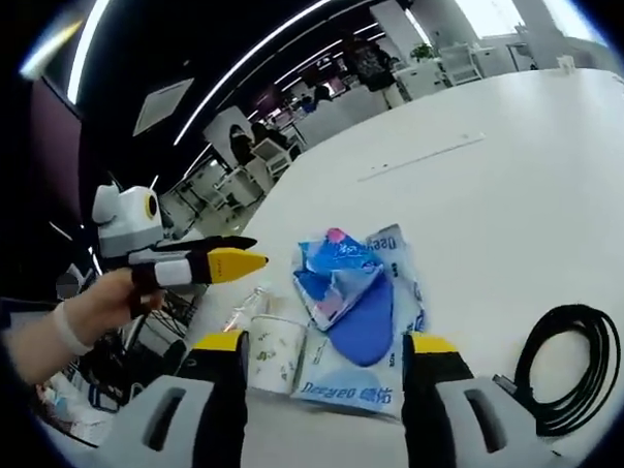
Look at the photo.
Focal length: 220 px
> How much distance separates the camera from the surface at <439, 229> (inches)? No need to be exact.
9
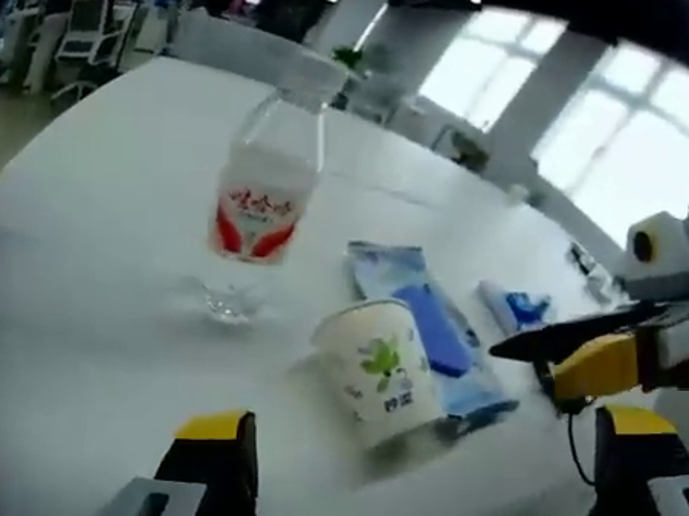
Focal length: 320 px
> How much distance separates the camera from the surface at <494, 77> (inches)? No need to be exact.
116
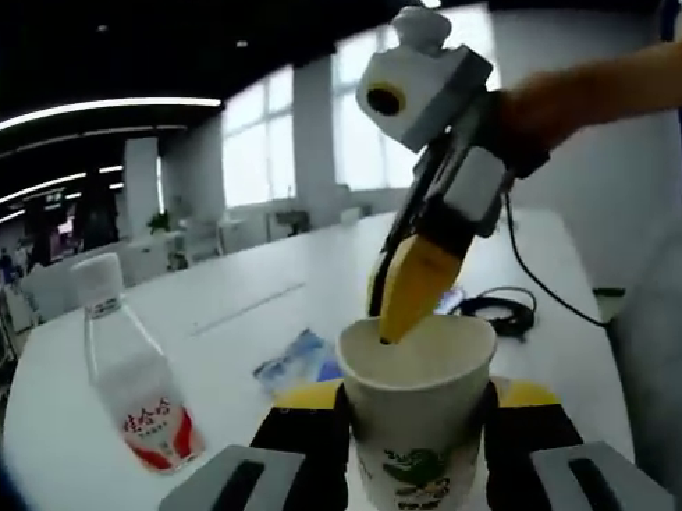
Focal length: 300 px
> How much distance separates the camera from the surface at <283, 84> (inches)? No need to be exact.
127
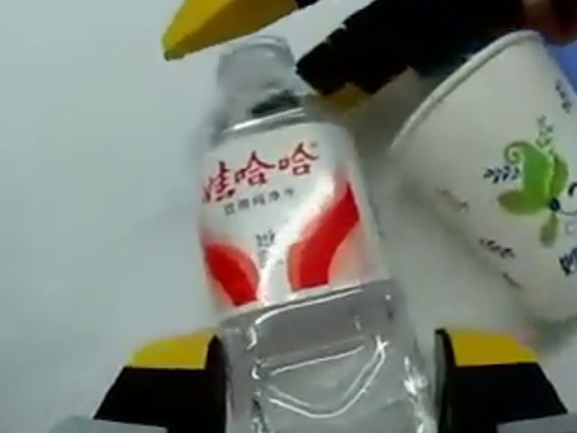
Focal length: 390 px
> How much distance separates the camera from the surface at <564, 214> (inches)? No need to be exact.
4
